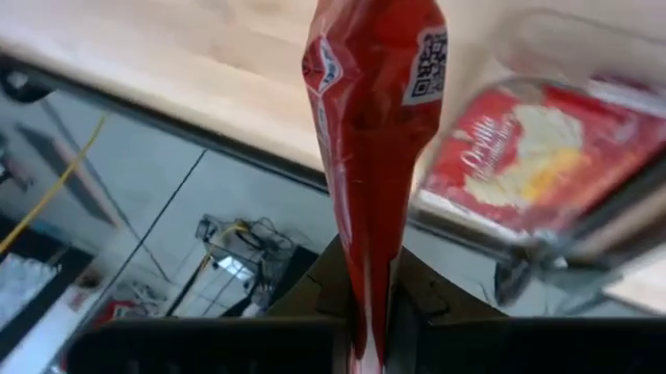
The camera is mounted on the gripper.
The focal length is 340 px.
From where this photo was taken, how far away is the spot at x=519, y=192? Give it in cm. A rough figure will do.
Approximately 30 cm.

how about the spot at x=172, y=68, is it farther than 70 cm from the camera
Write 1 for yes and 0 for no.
0

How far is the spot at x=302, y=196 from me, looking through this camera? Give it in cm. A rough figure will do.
Its depth is about 200 cm.

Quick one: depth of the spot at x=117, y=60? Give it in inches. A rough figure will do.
Looks like 16 in.

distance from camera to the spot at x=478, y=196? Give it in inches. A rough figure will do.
The spot at x=478, y=196 sits about 13 in away.

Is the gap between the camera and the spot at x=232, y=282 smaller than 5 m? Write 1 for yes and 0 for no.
1

